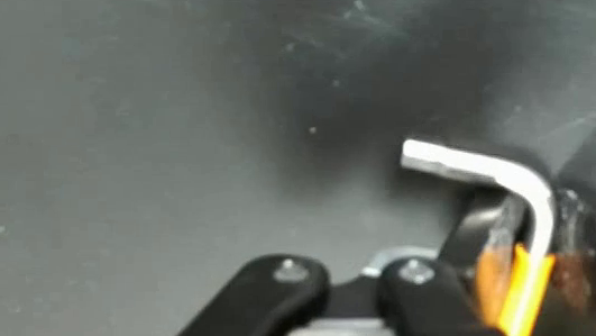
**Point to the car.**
No car in this image.

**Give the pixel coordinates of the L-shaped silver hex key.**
[479, 163]

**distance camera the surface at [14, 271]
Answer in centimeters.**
18.6

